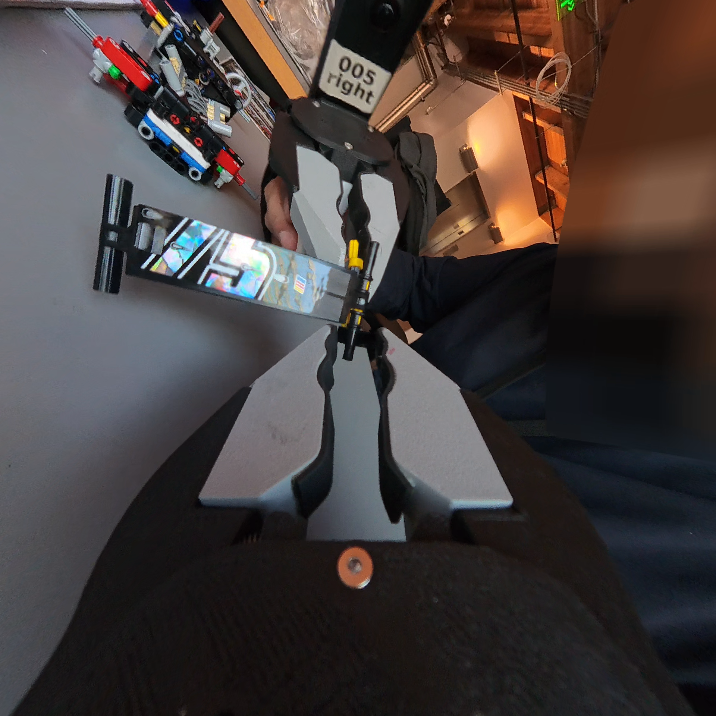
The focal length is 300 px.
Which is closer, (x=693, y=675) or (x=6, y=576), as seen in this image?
(x=6, y=576)

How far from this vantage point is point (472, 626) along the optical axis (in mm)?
43

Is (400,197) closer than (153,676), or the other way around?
(153,676)

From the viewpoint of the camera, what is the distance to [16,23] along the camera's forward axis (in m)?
0.154

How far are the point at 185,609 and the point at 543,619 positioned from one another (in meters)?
0.053

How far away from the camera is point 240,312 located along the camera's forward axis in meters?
0.192

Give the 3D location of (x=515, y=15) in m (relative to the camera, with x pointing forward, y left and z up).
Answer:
(3.588, -1.877, 4.095)

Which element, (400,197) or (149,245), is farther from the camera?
(400,197)

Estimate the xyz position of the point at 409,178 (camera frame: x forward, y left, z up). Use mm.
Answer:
(1277, -220, 762)

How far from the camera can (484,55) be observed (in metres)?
4.744

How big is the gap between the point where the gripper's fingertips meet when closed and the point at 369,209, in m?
0.075

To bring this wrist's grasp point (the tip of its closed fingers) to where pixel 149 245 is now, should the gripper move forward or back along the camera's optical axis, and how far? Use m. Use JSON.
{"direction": "back", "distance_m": 0.054}

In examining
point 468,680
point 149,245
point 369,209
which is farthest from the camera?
point 369,209

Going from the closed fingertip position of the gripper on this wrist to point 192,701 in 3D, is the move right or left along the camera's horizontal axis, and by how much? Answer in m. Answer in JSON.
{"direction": "left", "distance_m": 0.020}

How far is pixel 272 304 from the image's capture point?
0.116 metres

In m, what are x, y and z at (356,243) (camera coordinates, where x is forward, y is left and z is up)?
(0.150, 0.001, 0.057)

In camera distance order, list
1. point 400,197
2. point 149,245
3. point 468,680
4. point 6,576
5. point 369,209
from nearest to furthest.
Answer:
1. point 468,680
2. point 6,576
3. point 149,245
4. point 369,209
5. point 400,197

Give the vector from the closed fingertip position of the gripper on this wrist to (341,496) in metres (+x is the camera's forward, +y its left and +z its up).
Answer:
(0.032, 0.010, -0.100)

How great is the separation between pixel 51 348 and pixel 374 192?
17.1 cm

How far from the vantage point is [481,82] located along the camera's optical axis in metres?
4.721

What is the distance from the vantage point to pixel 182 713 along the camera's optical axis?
3.7 cm

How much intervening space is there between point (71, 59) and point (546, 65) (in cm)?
516.8

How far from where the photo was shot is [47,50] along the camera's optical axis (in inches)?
6.38

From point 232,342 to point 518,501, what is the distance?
0.511 ft

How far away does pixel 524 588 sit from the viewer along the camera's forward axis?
0.047 m

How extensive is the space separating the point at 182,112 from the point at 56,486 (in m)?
0.223
